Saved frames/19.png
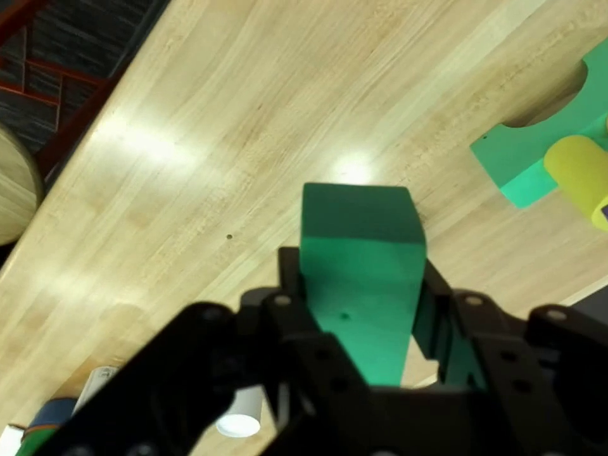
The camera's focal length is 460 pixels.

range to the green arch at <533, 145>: 412 mm
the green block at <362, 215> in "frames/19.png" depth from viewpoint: 156 mm
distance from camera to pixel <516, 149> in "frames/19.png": 425 mm
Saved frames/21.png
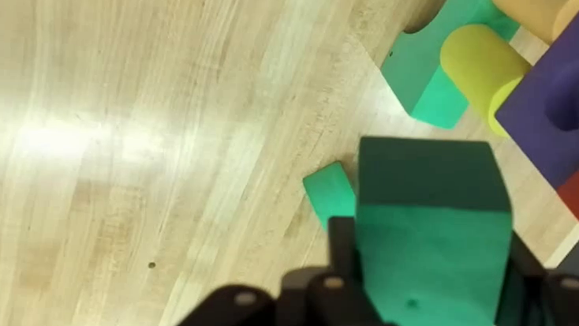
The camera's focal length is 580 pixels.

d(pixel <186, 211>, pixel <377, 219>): 376 mm
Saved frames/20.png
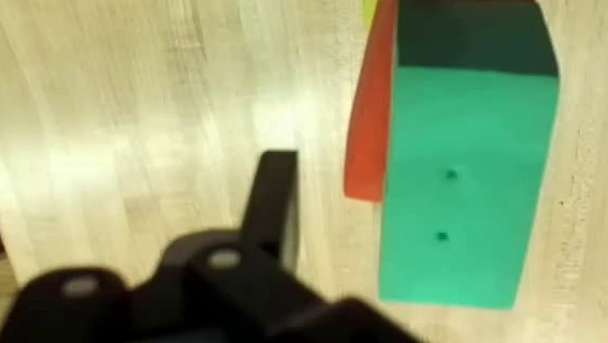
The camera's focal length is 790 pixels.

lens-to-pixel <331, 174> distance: 567 mm
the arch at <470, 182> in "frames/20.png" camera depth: 189 mm
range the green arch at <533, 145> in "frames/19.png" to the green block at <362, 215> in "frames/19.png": 318 mm
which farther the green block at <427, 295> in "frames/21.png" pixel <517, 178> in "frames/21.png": Pixel <517, 178> in "frames/21.png"
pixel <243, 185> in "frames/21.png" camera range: 497 mm
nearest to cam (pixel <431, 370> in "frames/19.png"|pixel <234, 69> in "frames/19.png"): Pixel <234, 69> in "frames/19.png"
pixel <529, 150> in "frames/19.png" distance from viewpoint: 412 mm
